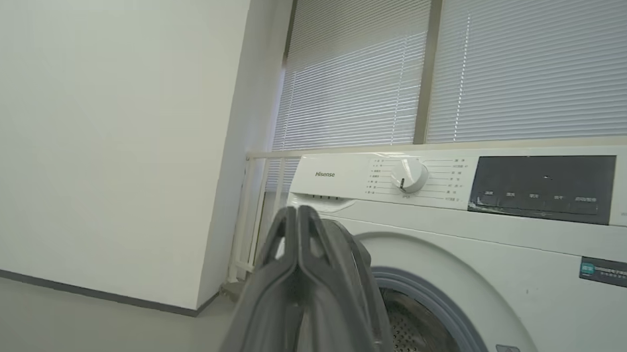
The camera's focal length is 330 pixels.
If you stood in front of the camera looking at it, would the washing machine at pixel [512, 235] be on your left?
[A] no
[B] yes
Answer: B
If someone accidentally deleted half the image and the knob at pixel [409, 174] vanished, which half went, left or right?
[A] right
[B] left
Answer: A
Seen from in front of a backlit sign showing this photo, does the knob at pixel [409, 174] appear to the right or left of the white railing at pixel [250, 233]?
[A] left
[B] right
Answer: B
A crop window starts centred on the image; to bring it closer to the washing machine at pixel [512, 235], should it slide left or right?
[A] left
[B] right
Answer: B
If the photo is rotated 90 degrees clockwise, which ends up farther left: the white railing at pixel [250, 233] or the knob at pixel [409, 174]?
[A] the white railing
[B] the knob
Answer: A
